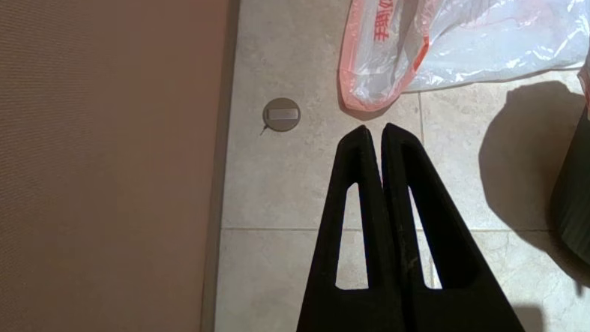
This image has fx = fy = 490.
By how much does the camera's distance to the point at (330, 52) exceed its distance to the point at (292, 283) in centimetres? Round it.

15

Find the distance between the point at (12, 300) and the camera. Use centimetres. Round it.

29

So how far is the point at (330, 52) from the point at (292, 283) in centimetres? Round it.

39

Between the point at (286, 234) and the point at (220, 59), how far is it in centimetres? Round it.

27

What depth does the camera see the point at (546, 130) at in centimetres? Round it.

76

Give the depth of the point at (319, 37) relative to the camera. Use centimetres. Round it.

84

